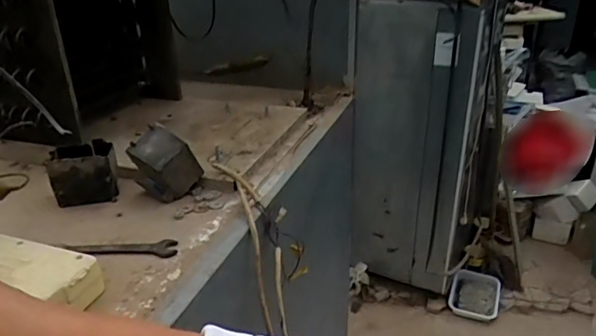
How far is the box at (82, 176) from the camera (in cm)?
58.8
